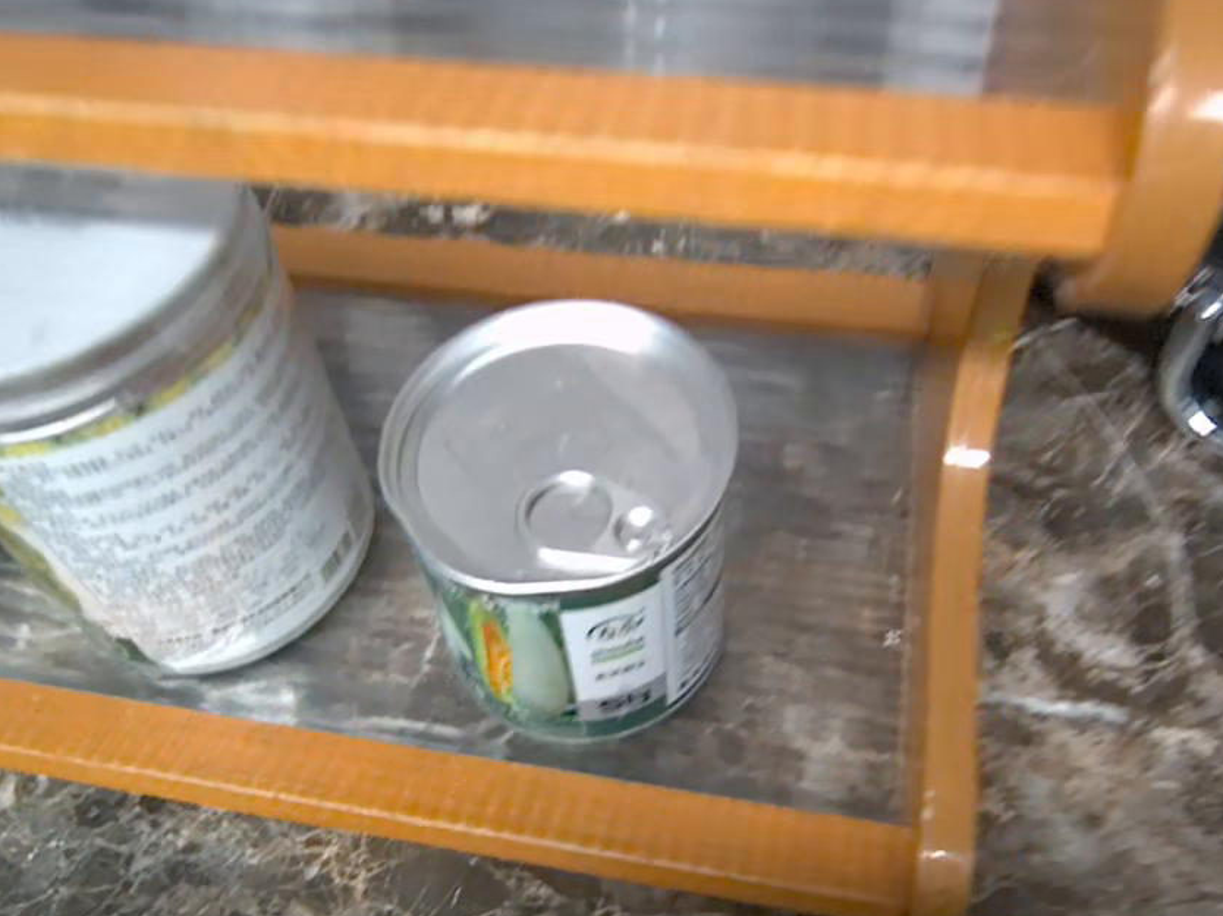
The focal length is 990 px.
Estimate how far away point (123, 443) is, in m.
0.192
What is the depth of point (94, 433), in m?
0.187
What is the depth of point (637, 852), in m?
0.217
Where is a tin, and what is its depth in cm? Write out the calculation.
Pixel: (560, 437)
Edge pixels: (389, 505), (723, 531)
Span in pixels = √((723 - 389)² + (531 - 505)²) = 335 px
True span ≈ 6.8 cm
Distance from the camera = focal length · true span / span in pixels = 990 · 6.8 / 335 = 20.1 cm
